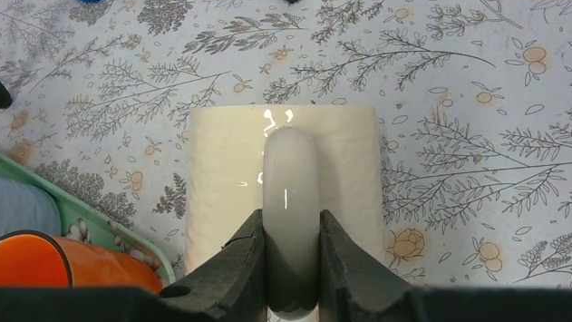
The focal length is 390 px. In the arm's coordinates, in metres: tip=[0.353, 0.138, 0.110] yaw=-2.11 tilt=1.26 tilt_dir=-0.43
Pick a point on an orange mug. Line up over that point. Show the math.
Orange mug: at (31, 258)
Going straight down, the gripper lands at: (293, 218)
Offset right in the picture ~ -0.171 m
Offset up in the picture ~ -0.003 m
Picture right, in the arm's axes = (cos(yaw), sin(yaw)) = (cos(-2.11), sin(-2.11)) = (-0.513, -0.858)
Picture up, in the arm's axes = (-sin(yaw), cos(yaw)) = (0.858, -0.513)
Move = offset right * picture right + offset up * picture up = -0.171 * (-0.513, -0.858) + (-0.003) * (0.858, -0.513) = (0.085, 0.148) m
Goal = tip + move = (0.353, 0.138) + (0.085, 0.148) = (0.438, 0.286) m
Distance to move = sqrt(0.085**2 + 0.148**2) = 0.171 m
Lined up before moving (within 0.02 m)? 0.171 >= 0.02, so no
